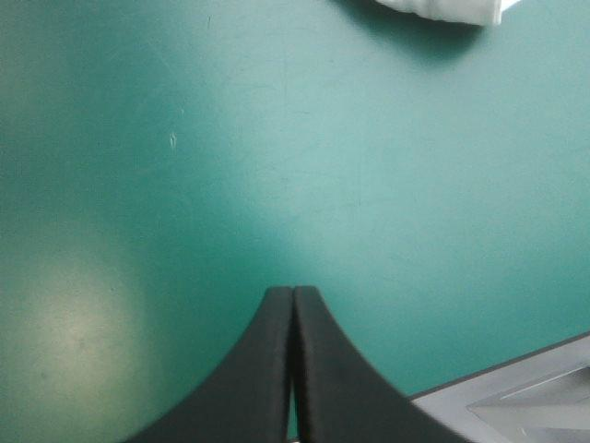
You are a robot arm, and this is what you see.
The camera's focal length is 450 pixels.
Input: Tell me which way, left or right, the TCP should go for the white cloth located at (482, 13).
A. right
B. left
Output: A
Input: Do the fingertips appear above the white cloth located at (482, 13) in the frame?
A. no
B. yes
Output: A
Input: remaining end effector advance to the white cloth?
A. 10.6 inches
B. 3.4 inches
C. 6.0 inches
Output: C
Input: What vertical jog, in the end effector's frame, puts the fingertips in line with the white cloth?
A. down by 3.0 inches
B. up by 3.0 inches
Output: B
